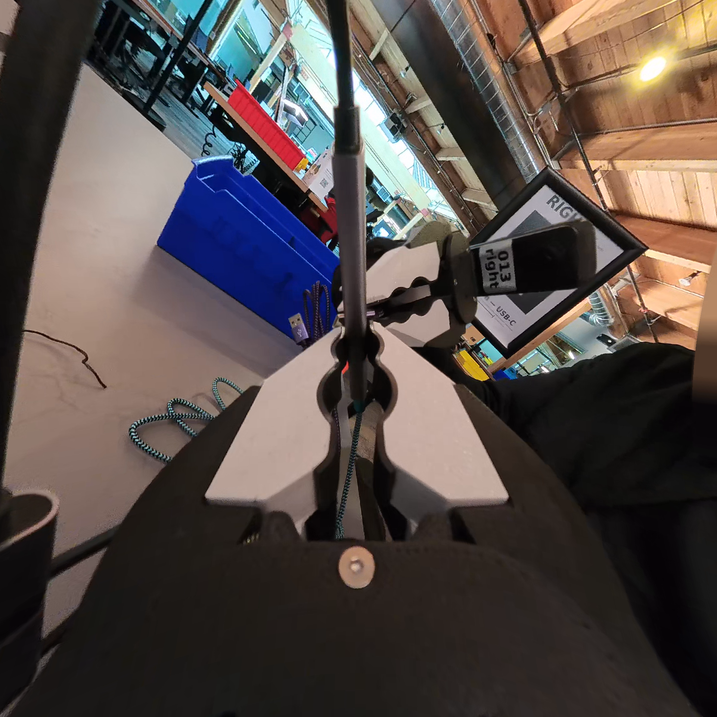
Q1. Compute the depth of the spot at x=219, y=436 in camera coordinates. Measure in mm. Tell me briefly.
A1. Relative to the camera, the spot at x=219, y=436 sits at a depth of 77 millimetres.

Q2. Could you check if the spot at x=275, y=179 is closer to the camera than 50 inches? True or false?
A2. false

